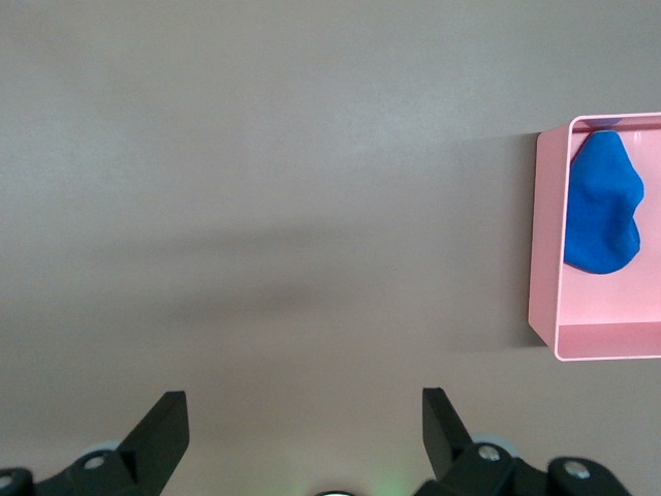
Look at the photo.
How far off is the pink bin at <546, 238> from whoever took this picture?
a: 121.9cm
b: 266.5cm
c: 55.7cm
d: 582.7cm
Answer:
c
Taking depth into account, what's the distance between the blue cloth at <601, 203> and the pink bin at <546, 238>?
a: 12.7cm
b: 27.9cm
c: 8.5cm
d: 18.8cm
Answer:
c
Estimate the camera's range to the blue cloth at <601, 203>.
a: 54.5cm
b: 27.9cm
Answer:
a
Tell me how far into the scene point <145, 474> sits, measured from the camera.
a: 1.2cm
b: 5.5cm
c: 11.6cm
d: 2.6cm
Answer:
c
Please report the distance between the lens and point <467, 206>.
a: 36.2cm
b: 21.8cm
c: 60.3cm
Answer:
c
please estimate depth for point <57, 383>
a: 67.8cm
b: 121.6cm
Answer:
a
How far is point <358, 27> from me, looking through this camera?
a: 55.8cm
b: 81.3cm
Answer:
a
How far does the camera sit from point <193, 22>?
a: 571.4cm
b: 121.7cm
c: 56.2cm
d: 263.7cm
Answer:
c
